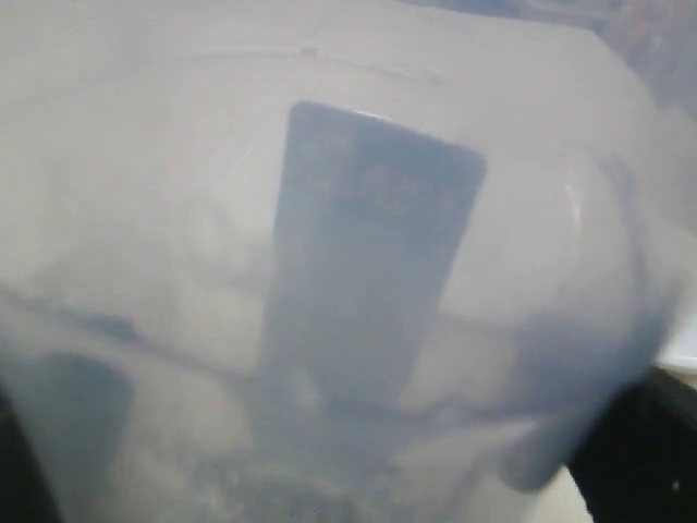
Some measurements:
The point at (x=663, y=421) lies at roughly 7.7 cm from the camera.
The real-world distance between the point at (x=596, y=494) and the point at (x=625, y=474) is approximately 0.8 cm.
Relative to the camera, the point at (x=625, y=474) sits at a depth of 8.3 cm.
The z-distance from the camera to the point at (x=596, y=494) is 8.9 cm.
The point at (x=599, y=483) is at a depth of 8.9 cm.
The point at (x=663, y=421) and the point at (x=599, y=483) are 1.9 cm apart.
